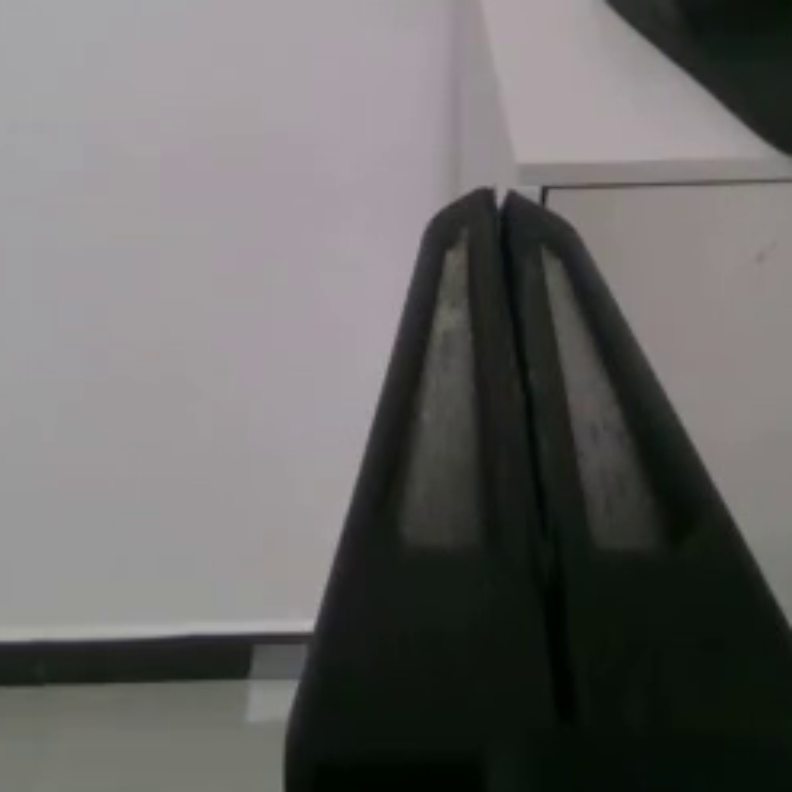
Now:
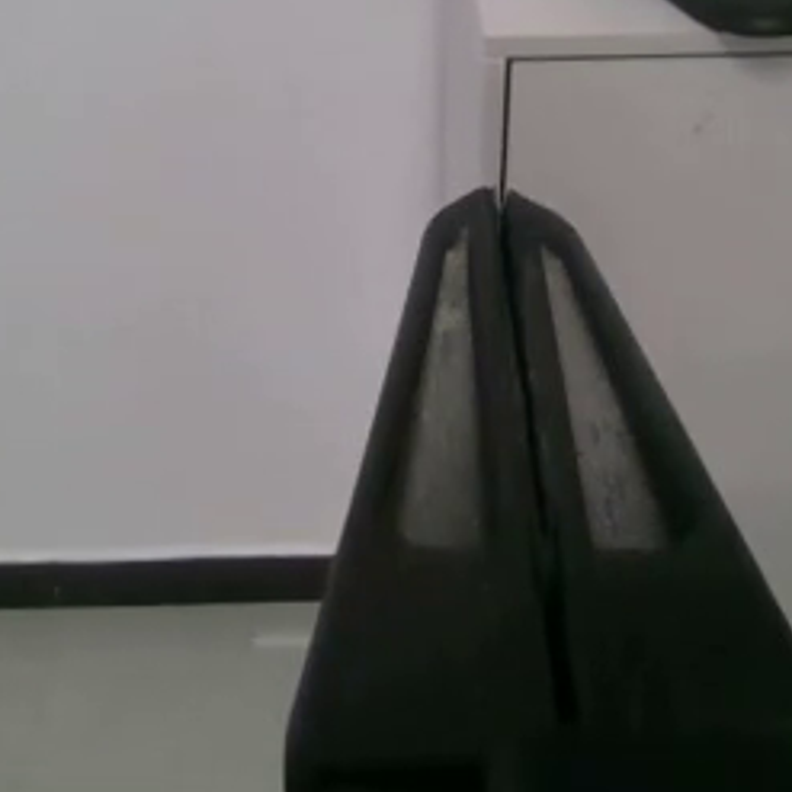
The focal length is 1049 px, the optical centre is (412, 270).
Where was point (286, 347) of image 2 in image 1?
[287, 426]
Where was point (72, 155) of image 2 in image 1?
[54, 229]
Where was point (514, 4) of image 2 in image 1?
[553, 119]
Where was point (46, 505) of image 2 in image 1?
[30, 584]
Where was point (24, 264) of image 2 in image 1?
[3, 341]
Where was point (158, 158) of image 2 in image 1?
[148, 232]
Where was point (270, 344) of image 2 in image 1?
[269, 423]
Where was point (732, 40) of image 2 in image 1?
out of view
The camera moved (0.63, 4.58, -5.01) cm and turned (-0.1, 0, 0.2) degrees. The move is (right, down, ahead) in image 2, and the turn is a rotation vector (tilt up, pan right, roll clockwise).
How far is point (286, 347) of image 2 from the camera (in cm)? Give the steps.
Match in image 1: (287, 426)
Lens distortion: small
Without the rotation = (287, 426) rotated by (0.1, 0, -0.2) degrees = (288, 425)
Parallax in y = 425 - 347 = 78 px
Pixels from centre = 425 - 270 = 155 px
Depth = (focal length * move down - pixels from centre * move ahead) / parallax = (1049 * 4.58 - 155 * (-5.01)) / 78 = (4804.42 - (-776.55)) / 78 = 5580.97 / 78 = 71.6 cm
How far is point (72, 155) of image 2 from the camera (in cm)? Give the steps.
Match in image 1: (54, 229)
Lens distortion: small
Without the rotation = (54, 229) rotated by (0.1, 0, -0.2) degrees = (54, 228)
Parallax in y = 228 - 155 = 73 px
Pixels from centre = 228 - 270 = -42 px
Depth = (focal length * move down - pixels from centre * move ahead) / parallax = (1049 * 4.58 - (-42) * (-5.01)) / 73 = (4804.42 - 210.42) / 73 = 4594 / 73 = 62.9 cm
